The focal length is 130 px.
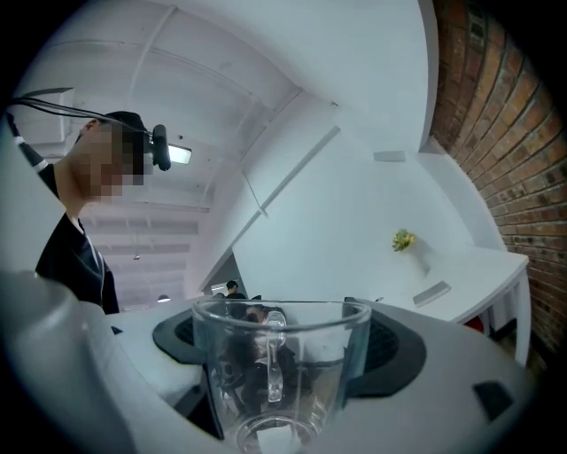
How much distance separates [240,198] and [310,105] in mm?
1541

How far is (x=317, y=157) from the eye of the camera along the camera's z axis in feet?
3.919

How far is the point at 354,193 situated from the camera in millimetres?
974

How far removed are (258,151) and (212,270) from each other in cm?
268.3

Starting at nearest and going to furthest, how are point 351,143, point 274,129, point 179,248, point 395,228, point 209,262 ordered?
point 395,228 → point 351,143 → point 274,129 → point 209,262 → point 179,248

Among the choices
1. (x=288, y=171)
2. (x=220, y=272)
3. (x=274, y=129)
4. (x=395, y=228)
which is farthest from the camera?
(x=220, y=272)

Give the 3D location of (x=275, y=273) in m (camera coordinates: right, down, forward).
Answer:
(-0.111, 0.527, 1.526)

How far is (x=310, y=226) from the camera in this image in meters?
1.239

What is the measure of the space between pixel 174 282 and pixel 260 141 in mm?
7088

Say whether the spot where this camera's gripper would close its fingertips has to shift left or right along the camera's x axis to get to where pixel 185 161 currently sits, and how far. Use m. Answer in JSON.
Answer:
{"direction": "left", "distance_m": 1.196}

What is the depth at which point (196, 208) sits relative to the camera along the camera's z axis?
2564 millimetres

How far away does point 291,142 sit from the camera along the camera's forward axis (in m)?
1.332

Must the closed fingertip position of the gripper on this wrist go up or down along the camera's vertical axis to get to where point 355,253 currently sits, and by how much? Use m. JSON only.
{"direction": "down", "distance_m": 0.137}

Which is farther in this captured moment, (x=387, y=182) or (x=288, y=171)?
(x=288, y=171)

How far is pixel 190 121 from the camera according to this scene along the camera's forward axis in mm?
1255

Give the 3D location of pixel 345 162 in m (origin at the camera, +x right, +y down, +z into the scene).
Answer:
(0.526, -0.566, 1.016)

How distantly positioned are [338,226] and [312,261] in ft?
1.322

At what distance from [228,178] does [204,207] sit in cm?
98.9

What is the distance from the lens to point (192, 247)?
397.9 centimetres

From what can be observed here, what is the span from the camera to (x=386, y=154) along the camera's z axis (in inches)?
28.12

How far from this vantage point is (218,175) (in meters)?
2.283

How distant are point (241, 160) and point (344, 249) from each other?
199.1cm

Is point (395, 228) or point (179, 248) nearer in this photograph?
point (395, 228)

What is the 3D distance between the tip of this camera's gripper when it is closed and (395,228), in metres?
1.031

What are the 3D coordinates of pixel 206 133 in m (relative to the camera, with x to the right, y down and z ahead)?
(-1.090, -1.341, 1.485)

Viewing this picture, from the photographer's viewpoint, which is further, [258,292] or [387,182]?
[258,292]

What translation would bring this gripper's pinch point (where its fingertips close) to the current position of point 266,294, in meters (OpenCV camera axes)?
(-0.229, 0.802, 1.514)
